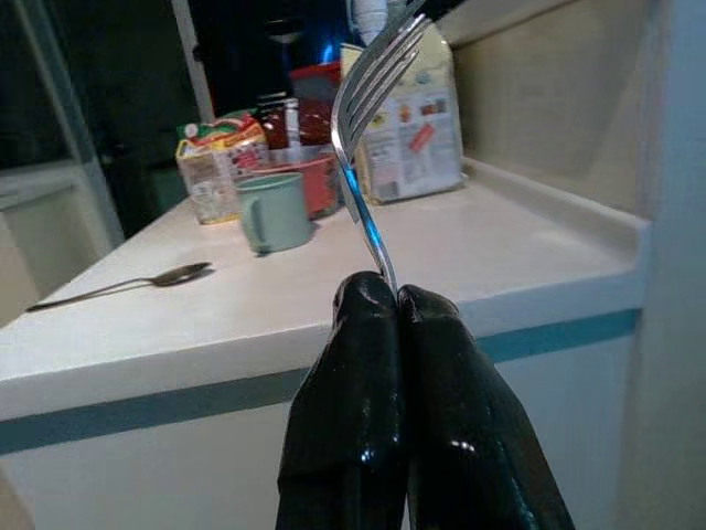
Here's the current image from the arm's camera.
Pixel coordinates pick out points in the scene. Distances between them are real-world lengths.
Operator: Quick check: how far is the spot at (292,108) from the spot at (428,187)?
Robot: 251mm.
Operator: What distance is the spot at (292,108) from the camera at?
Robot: 717mm.
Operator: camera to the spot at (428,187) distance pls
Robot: 671mm.
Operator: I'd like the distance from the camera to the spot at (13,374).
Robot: 340mm.
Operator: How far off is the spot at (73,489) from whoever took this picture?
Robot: 391mm.
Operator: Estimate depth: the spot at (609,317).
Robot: 378mm.
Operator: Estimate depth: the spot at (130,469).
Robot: 390mm.
